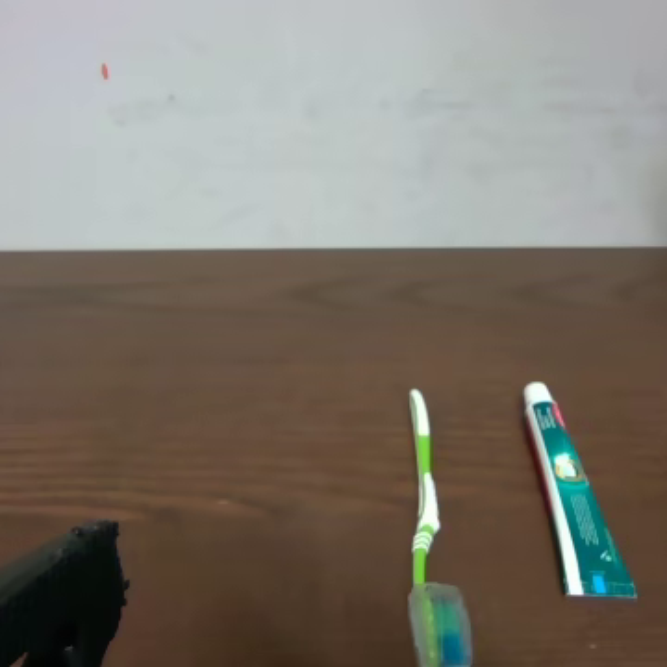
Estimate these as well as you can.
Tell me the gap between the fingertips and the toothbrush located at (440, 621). 18.1 centimeters.
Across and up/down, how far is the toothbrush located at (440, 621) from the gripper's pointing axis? 1.9 centimeters right; 14.7 centimeters down.
